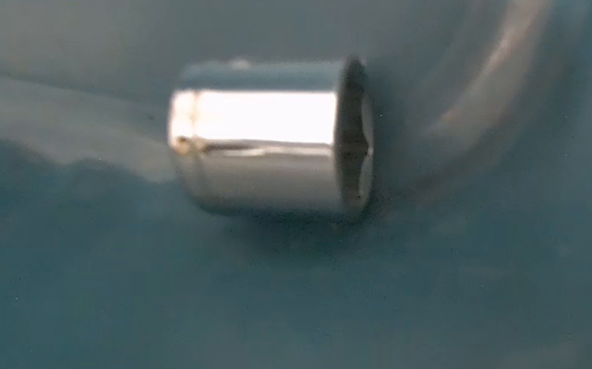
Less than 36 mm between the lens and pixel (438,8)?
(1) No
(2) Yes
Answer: 1
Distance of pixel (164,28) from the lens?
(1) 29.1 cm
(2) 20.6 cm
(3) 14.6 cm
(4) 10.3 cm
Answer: 4
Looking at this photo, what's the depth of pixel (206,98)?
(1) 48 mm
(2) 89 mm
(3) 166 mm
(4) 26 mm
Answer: 2
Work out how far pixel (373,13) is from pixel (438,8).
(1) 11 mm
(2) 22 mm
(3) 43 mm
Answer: 1
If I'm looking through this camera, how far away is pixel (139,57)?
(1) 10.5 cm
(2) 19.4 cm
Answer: 1
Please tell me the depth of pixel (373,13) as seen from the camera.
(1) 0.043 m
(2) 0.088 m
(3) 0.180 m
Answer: 2
